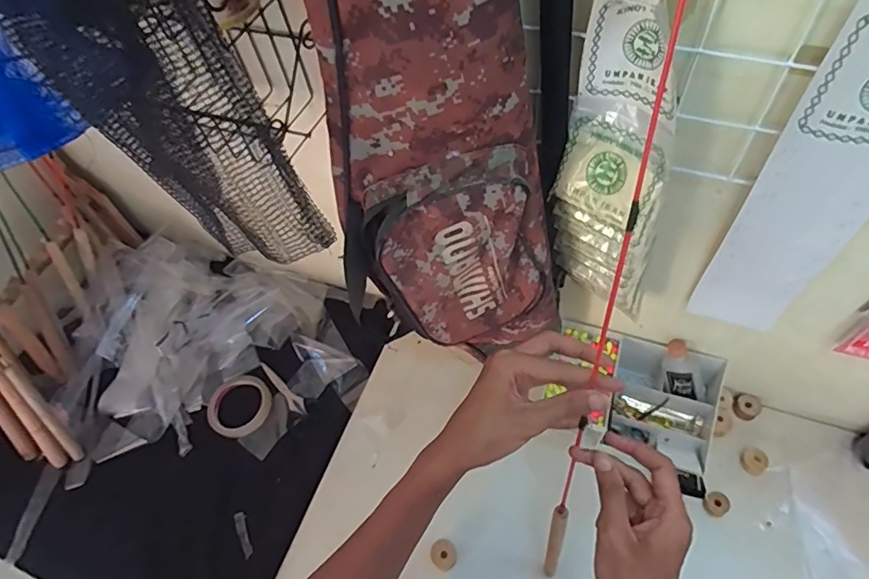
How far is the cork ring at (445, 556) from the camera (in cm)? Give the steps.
Edges: (444, 538), (444, 571)
True span ≈ 4.4 cm
Span in the image = 571 − 538 = 33 px
Focal length ≈ 520 px
Depth = focal length × true span / span in the image = 520 × 4.4 / 33 = 69.3 cm
